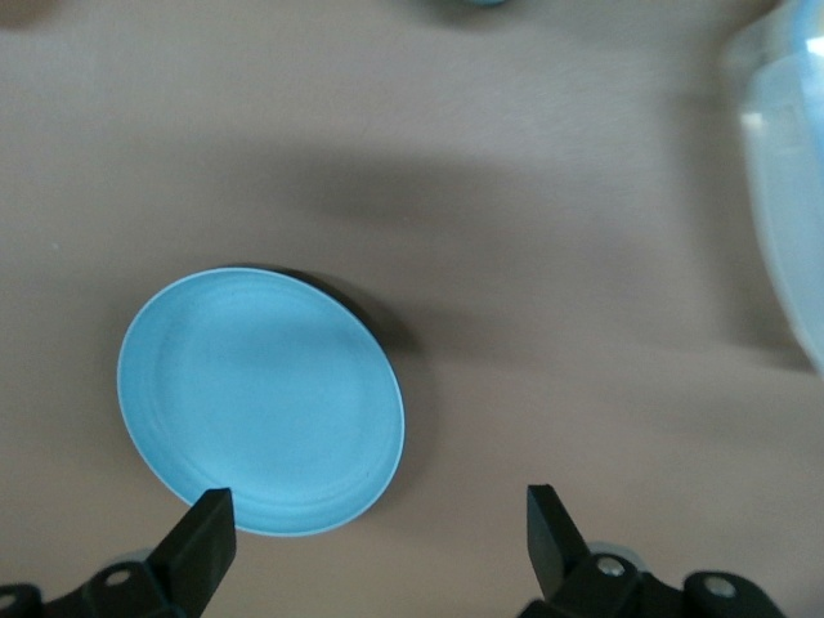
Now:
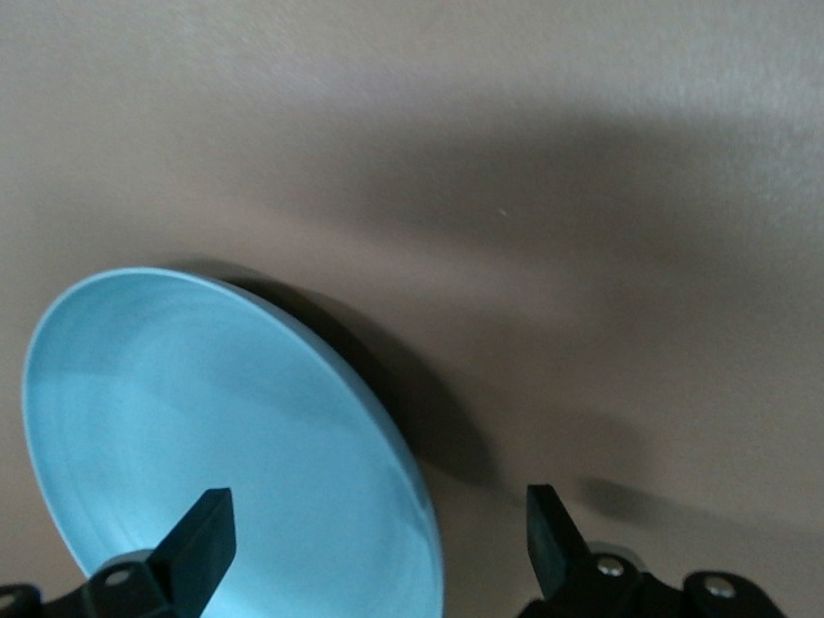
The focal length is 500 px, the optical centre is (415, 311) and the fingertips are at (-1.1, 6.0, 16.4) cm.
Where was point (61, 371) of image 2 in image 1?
[140, 366]
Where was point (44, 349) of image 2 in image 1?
[132, 352]
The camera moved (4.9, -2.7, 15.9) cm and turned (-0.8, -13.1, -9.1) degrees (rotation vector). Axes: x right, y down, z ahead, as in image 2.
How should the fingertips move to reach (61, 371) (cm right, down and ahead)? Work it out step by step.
In image 1: (140, 366)
Lens distortion: small
Without the rotation = (140, 366) rotated by (0.8, 13.1, 9.1) degrees = (270, 323)
Shift in x = 270 - 61 = 209 px
Pixels from centre = 270 - 415 = -145 px
Depth = (focal length × move right - pixels from centre × move ahead) / shift = (500 × 4.9 - (-145) × 15.9) / 209 = (2450 - (-2305.5)) / 209 = 4755.5 / 209 = 22.8 cm
Right of the camera ≈ -16.4 cm
Down from the camera ≈ 2.8 cm
Offset = (right, down, depth) - fingertips = (-16.4, 2.8, 22.8) - (-1.1, 6.0, 16.4) = (-15.3, -3.2, 6.4) cm
Between the fingers? no
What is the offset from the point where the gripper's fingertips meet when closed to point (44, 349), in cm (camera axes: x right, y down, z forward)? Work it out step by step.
In image 1: (132, 352)
Lens distortion: small
Without the rotation = (132, 352) rotated by (0.8, 13.1, 9.1) degrees = (265, 309)
Shift in x = 265 - 44 = 221 px
Pixels from centre = 265 - 415 = -150 px
Depth = (focal length × move right - pixels from centre × move ahead) / shift = (500 × 4.9 - (-150) × 15.9) / 221 = (2450 - (-2385)) / 221 = 4835 / 221 = 21.9 cm
Right of the camera ≈ -16.5 cm
Down from the camera ≈ 1.7 cm
Offset = (right, down, depth) - fingertips = (-16.5, 1.7, 21.9) - (-1.1, 6.0, 16.4) = (-15.4, -4.3, 5.5) cm
Between the fingers? no
